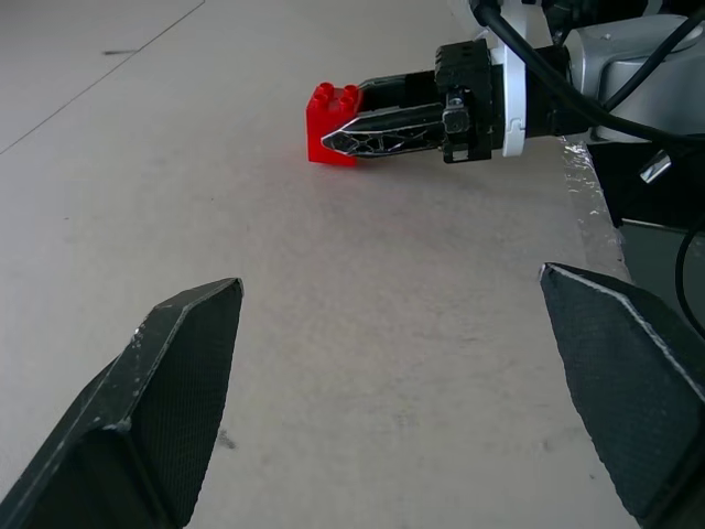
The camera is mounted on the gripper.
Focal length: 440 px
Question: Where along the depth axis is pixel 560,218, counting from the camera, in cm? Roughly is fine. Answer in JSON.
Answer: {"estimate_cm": 26}

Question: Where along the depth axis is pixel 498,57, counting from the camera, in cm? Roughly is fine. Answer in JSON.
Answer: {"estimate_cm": 22}

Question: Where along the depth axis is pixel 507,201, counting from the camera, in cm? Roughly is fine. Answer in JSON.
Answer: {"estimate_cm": 27}

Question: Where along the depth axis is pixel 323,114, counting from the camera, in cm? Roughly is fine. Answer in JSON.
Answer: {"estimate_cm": 27}

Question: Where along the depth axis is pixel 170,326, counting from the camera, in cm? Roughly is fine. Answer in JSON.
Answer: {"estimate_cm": 7}

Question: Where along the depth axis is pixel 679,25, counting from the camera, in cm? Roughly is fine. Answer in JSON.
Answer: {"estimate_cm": 21}

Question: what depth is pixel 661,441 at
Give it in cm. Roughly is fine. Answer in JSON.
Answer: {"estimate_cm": 6}

